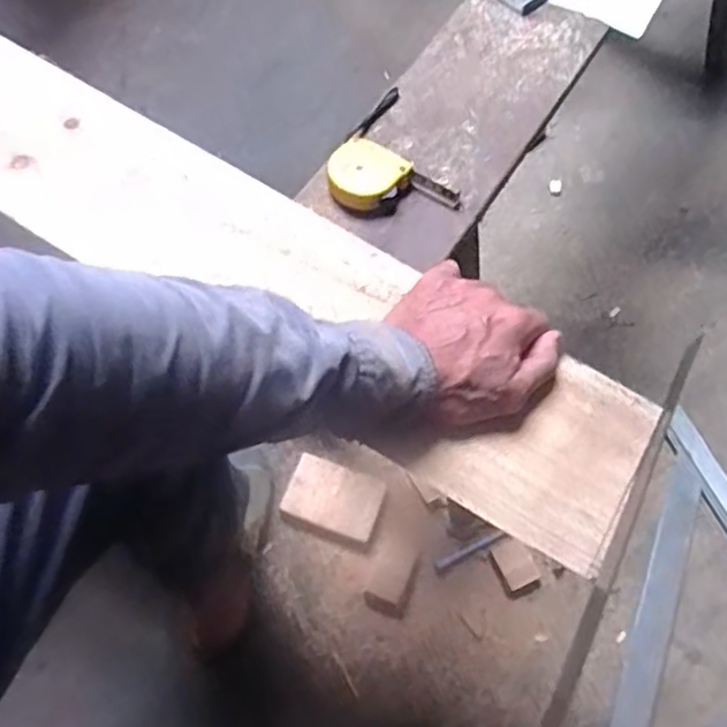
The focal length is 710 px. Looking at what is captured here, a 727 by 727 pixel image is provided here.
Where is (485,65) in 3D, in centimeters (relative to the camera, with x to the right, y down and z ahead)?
(11.1, -27.0, 64.1)

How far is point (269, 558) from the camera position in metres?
0.900

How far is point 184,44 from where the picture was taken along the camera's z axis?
1300mm

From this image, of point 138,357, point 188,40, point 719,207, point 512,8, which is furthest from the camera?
point 188,40

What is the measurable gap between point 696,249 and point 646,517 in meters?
0.462

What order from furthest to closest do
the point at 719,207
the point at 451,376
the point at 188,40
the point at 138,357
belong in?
the point at 188,40
the point at 719,207
the point at 451,376
the point at 138,357

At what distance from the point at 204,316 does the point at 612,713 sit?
2.431ft

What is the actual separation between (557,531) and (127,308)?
0.948 ft

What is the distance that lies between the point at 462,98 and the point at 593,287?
1.850 ft

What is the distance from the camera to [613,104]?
1258 millimetres

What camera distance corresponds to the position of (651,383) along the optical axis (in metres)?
1.017

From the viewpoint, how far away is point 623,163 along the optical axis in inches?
48.01

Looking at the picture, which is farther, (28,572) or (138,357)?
(28,572)

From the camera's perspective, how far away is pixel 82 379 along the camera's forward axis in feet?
0.918

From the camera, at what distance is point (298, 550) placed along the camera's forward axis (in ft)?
2.983

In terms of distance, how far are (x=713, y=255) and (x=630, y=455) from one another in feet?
2.588

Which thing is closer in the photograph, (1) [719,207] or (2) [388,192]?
(2) [388,192]

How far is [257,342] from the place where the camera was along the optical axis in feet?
1.124

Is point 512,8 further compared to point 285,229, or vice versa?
point 512,8

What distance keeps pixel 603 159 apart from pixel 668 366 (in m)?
0.407

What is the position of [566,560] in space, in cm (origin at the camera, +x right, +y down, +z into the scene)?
(12.3, 11.9, 42.9)

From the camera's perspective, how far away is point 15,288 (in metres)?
0.262

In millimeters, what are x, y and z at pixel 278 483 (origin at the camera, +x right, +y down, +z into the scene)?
(-113, 159, 947)
